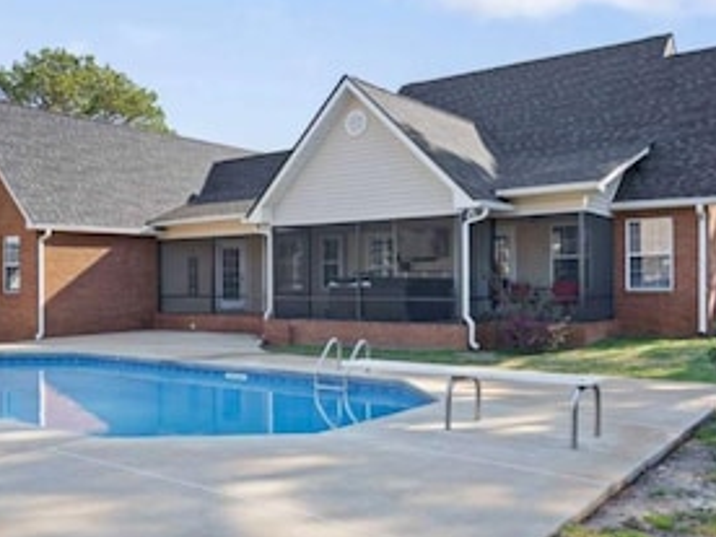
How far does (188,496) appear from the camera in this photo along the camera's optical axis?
5.90 m

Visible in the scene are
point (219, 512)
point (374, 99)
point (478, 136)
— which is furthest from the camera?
point (478, 136)

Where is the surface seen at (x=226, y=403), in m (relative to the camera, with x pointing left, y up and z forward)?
(2.23, -2.24, 12.84)

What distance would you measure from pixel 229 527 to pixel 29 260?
17458 millimetres

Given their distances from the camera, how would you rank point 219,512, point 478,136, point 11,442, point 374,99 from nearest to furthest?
point 219,512 → point 11,442 → point 374,99 → point 478,136

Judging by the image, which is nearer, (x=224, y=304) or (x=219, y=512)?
(x=219, y=512)

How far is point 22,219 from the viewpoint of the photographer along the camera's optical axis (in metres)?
20.4

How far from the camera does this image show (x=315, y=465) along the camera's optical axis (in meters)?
7.04

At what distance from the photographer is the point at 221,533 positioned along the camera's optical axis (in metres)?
5.10

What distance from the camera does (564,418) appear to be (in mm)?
9602

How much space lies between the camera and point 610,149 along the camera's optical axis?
21003 millimetres

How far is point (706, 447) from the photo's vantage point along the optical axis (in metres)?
8.46

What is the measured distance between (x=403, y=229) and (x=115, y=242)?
28.8ft

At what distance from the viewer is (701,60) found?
22457 millimetres

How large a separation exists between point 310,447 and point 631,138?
647 inches

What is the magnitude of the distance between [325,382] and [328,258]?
27.2 ft

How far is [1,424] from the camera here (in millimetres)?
8798

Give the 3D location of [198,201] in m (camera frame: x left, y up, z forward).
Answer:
(5.46, 2.27, 25.97)

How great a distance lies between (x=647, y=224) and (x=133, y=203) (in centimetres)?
1435

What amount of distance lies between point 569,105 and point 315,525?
66.0 feet

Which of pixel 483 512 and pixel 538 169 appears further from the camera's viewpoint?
pixel 538 169

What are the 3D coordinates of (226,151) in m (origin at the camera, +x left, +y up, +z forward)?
(5.18, 4.50, 29.97)

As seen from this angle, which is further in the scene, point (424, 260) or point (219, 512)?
point (424, 260)
